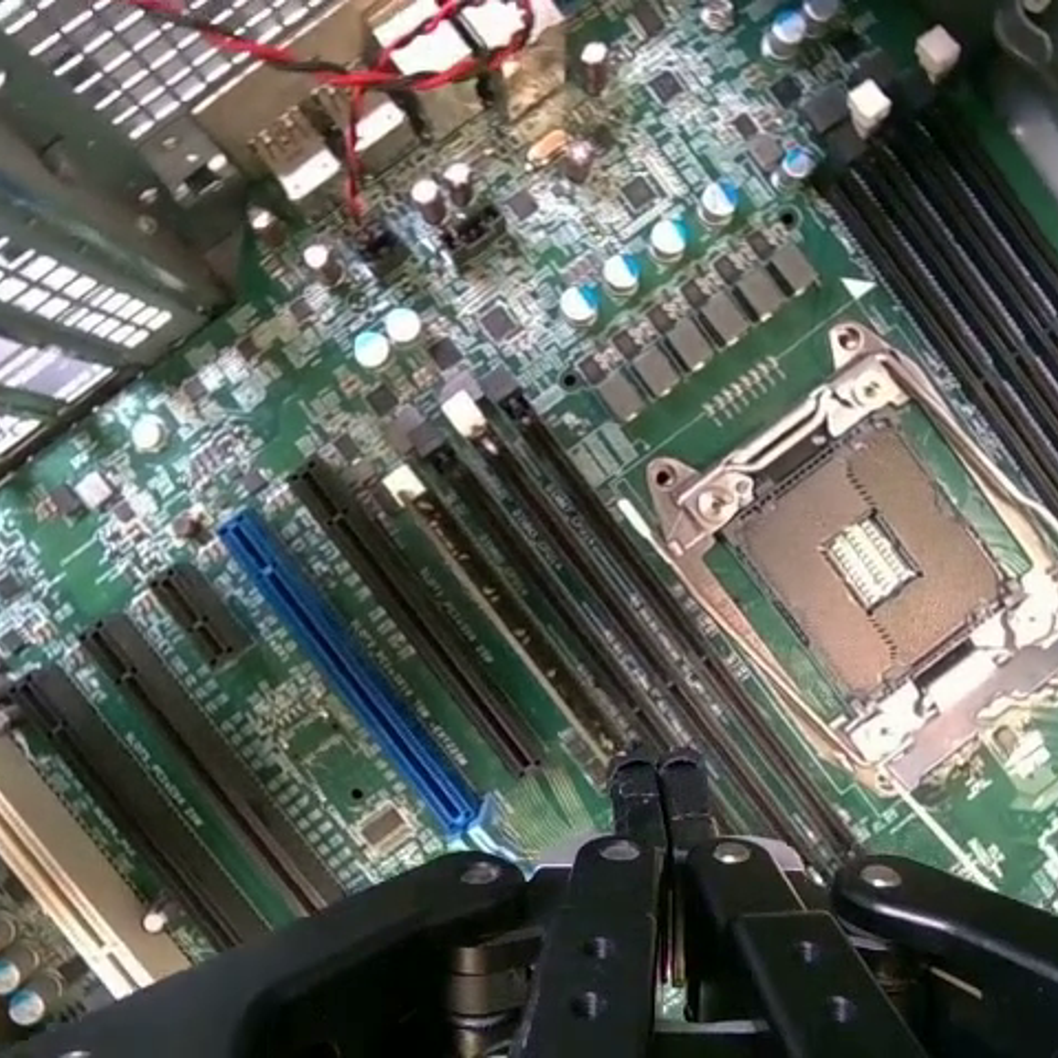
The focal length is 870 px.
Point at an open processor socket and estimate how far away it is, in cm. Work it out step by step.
Pixel: (880, 554)
Endpoints: (769, 428), (993, 706)
Span in pixels = √((993 - 769)² + (706 - 428)²) = 357 px
Physical span ≈ 8.5 cm
Distance from the camera = focal length × physical span / span in pixels = 870 × 8.5 / 357 = 20.7 cm
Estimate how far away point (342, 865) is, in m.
0.212
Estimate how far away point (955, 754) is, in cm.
21.3
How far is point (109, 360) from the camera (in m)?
0.191
